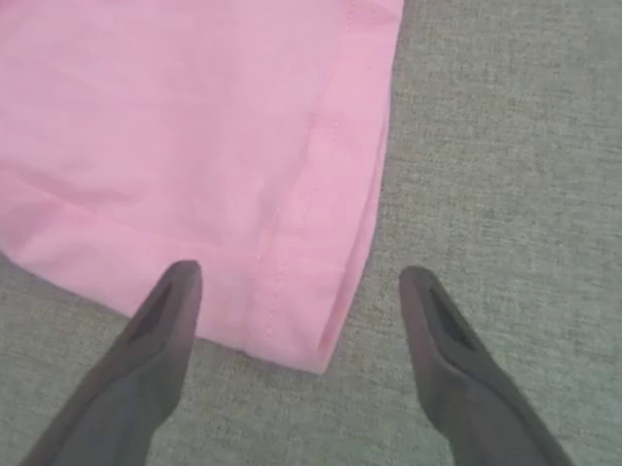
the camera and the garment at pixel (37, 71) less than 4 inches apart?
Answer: No.
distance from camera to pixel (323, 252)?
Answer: 4.9 inches.
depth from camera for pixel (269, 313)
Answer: 4.7 inches.
